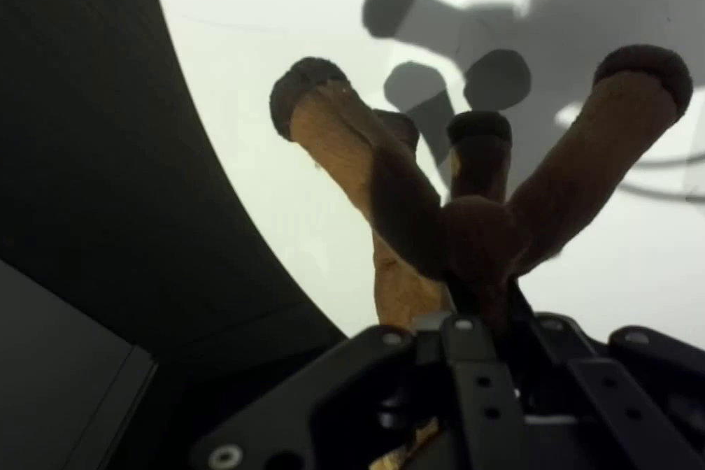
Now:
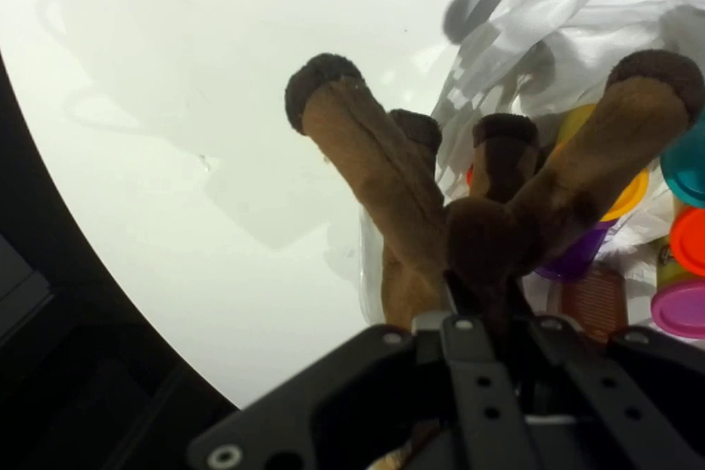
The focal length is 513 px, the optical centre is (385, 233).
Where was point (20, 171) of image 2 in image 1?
[98, 251]
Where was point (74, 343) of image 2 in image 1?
[191, 407]
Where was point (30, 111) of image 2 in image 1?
[220, 138]
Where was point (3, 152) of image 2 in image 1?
[77, 238]
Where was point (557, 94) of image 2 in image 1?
out of view
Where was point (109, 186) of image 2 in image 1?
[327, 205]
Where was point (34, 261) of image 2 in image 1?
[131, 337]
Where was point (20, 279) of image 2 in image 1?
[123, 358]
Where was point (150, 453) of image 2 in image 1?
out of view
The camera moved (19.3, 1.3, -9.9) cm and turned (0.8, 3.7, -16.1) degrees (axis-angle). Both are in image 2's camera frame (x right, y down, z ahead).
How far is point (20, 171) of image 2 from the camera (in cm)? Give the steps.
Same point in image 1: (98, 251)
Lens distortion: small
Without the rotation = (98, 251) rotated by (-0.8, -3.7, 16.1) degrees = (59, 171)
Disparity in x = 59 - 20 = 39 px
Pixels from centre = 59 - 385 = -326 px
Depth = (focal length * move right - pixels from centre * move ahead) / disparity = (513 * 19.3 - (-326) * (-9.9)) / 39 = (9900.9 - 3227.4) / 39 = 6673.5 / 39 = 171.1 cm
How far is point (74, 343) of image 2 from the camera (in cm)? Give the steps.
Same point in image 1: (191, 407)
Lens distortion: small
Without the rotation = (191, 407) rotated by (-0.8, -3.7, 16.1) degrees = (108, 353)
Disparity in x = 108 - 74 = 34 px
Pixels from centre = 108 - 385 = -277 px
Depth = (focal length * move right - pixels from centre * move ahead) / disparity = (513 * 19.3 - (-277) * (-9.9)) / 34 = (9900.9 - 2742.3) / 34 = 7158.6 / 34 = 210.5 cm
